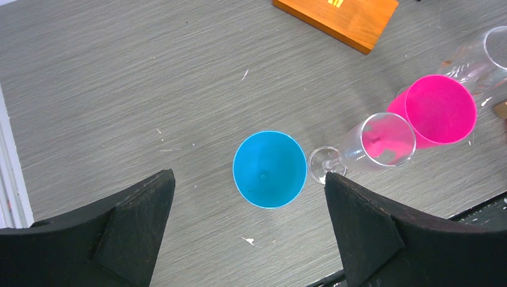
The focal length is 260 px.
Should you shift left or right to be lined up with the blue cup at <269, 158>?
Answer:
right
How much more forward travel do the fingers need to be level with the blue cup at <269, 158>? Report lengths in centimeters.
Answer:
14.1
